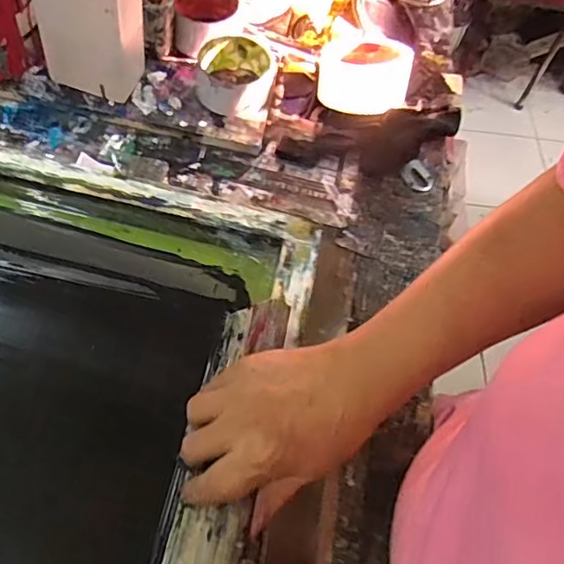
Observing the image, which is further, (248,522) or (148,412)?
(148,412)

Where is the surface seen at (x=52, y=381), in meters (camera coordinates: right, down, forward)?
(-0.197, 0.085, 0.438)

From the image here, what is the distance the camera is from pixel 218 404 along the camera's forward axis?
359 millimetres

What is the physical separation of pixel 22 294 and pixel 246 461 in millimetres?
269

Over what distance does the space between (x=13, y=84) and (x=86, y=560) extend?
1.593 feet

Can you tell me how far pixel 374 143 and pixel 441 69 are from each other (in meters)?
0.163

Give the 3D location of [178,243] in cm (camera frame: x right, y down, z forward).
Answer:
(-10.3, -3.8, 51.2)

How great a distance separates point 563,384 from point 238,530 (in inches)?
7.92

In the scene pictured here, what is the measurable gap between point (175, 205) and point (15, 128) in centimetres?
22.3

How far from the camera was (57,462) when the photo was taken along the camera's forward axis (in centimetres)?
40.7

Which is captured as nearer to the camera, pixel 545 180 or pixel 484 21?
pixel 545 180

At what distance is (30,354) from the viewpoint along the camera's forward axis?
0.442 meters

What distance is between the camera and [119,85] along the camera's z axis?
1.792 ft

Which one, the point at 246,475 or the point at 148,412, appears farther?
the point at 148,412

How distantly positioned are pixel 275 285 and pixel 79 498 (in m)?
0.232

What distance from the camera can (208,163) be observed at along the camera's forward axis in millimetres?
567

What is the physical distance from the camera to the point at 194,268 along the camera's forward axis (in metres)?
0.507

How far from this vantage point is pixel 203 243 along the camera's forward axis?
51.5cm

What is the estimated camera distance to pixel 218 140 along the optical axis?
572mm

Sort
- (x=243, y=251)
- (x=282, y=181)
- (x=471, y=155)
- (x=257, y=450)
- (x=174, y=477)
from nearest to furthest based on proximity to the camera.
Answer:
(x=257, y=450) → (x=174, y=477) → (x=243, y=251) → (x=282, y=181) → (x=471, y=155)

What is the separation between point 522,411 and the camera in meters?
0.305

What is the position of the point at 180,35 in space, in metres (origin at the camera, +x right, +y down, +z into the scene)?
(-0.118, -0.284, 0.589)

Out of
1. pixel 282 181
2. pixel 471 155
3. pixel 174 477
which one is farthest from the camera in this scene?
pixel 471 155
